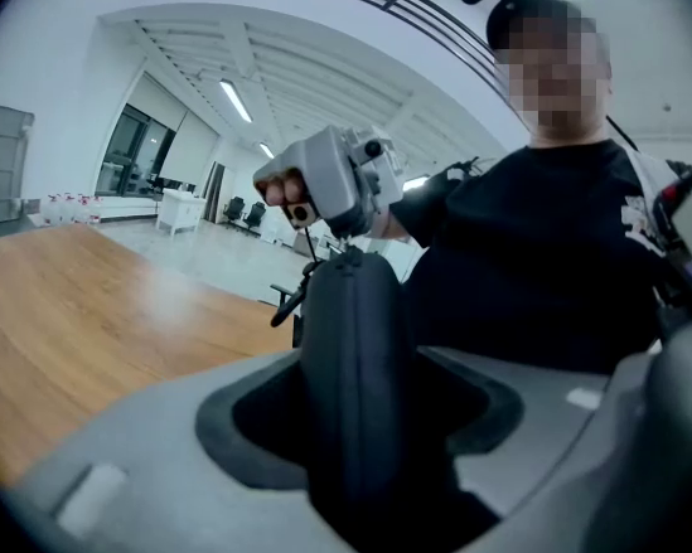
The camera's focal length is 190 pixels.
- the spot at pixel 282,156 or the spot at pixel 256,97 in front: the spot at pixel 282,156
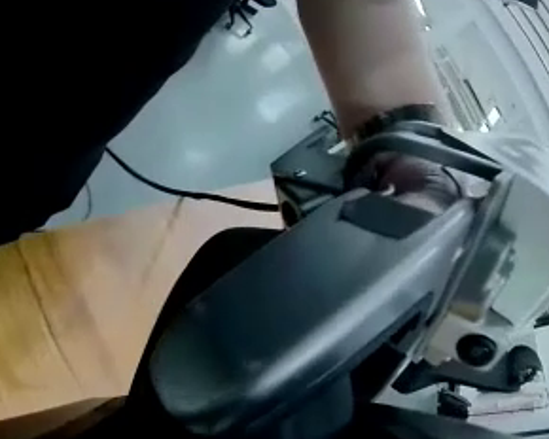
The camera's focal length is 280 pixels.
- the spot at pixel 394,263 or the spot at pixel 137,339 in front: the spot at pixel 394,263
